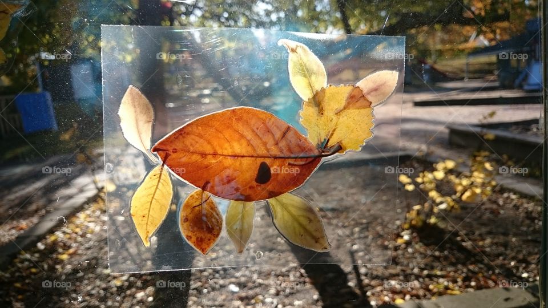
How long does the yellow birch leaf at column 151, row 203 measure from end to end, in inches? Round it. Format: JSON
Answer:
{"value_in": 2}
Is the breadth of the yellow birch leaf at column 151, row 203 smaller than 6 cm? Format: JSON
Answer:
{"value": true}
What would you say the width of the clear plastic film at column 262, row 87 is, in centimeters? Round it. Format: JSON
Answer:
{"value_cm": 18}
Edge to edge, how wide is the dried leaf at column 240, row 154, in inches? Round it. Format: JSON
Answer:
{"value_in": 2}
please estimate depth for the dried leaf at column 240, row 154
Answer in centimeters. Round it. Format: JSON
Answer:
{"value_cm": 26}
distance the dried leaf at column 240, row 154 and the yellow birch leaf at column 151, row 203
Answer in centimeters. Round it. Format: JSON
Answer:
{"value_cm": 6}
